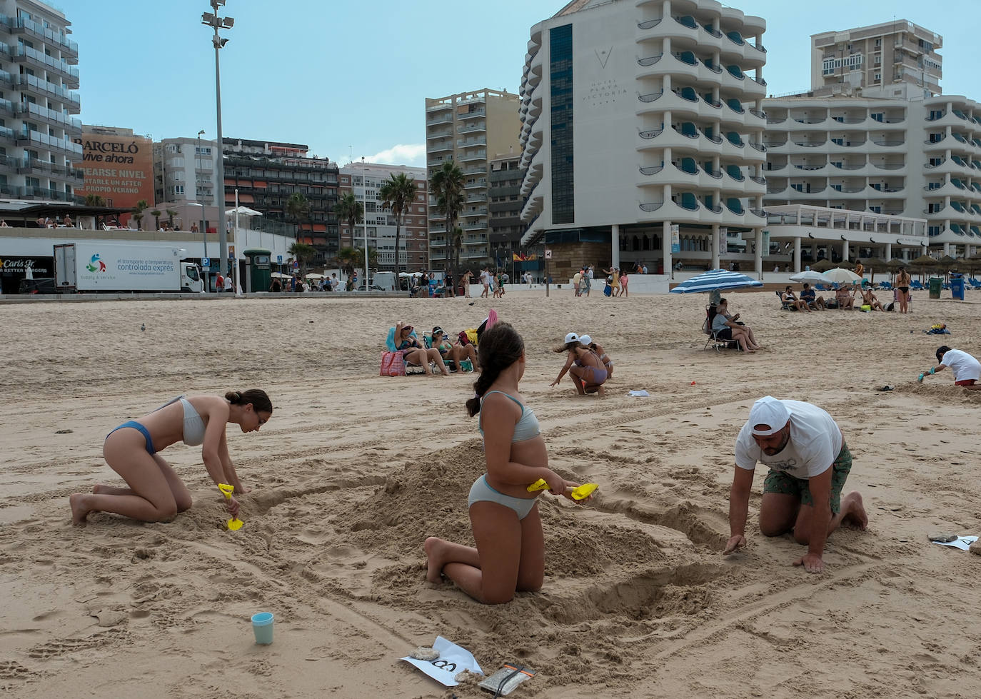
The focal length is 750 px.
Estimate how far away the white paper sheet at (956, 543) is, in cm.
431.6
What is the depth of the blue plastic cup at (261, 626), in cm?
325.2
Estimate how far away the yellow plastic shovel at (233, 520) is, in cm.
476.6
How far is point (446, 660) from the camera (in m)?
3.10
